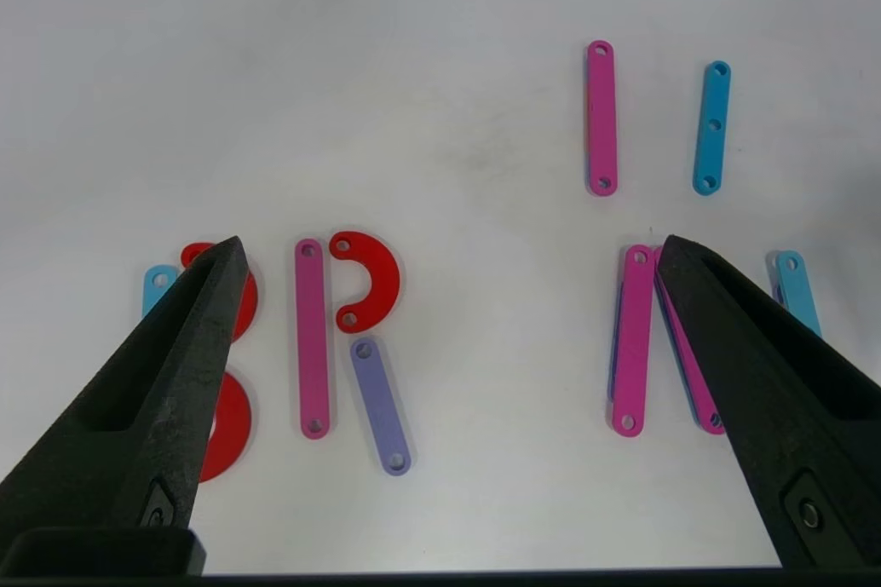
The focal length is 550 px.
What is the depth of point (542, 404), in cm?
35.8
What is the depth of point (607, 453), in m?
0.352
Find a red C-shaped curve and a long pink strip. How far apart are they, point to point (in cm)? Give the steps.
Red C-shaped curve: at (354, 245), depth ≈ 37.4 cm
Long pink strip: at (635, 318), depth ≈ 37.0 cm
Gap across the image ≈ 19.5 cm
Depth gap = 37.4 - 37.0 = 0.4 cm
Straight-line distance = sqrt(gap across the image^2 + depth gap^2) = sqrt(19.5^2 + 0.4^2) = 19.5 cm
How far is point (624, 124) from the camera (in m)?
0.423
